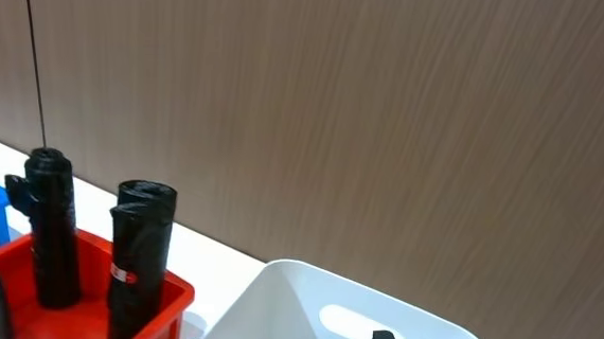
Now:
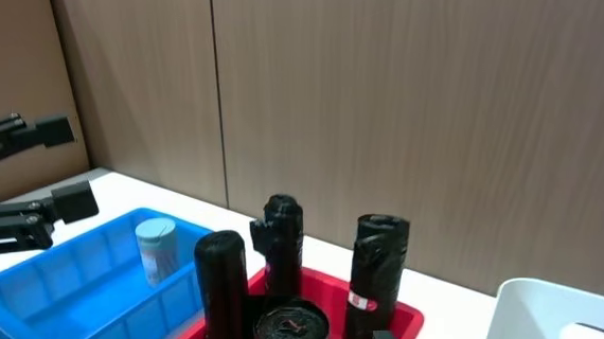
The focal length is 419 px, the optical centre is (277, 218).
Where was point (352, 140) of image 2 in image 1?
[170, 102]
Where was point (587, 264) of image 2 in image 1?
[370, 249]
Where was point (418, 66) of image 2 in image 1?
[231, 31]
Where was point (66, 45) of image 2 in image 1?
out of view
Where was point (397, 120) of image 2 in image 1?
[212, 86]
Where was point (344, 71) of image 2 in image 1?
[162, 25]
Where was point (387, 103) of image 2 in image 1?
[202, 67]
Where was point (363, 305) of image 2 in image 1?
[123, 277]
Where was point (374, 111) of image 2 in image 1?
[190, 74]
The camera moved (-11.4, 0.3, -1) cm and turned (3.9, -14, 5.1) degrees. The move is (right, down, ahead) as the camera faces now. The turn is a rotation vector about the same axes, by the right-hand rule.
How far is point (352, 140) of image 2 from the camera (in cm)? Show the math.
Match in image 1: (170, 102)
Lens distortion: small
With the camera's turn undone = (170, 102) rotated by (-3.9, 14, -5.1) degrees = (267, 141)
Shift in x = 267 - 352 = -85 px
Pixels from centre = 267 - 277 = -10 px
Depth = (focal length × move right - pixels from centre × move ahead) / shift = (419 × (-11.4) - (-10) × (-1)) / (-85) = (-4776.6 - 10) / (-85) = -4786.6 / (-85) = 56.3 cm
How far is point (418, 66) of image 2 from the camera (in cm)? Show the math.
Match in image 1: (231, 31)
Lens distortion: small
With the camera's turn undone = (231, 31) rotated by (-3.9, 14, -5.1) degrees = (319, 65)
Shift in x = 319 - 418 = -99 px
Pixels from centre = 319 - 277 = 42 px
Depth = (focal length × move right - pixels from centre × move ahead) / shift = (419 × (-11.4) - 42 × (-1)) / (-99) = (-4776.6 - (-42)) / (-99) = -4734.6 / (-99) = 47.8 cm
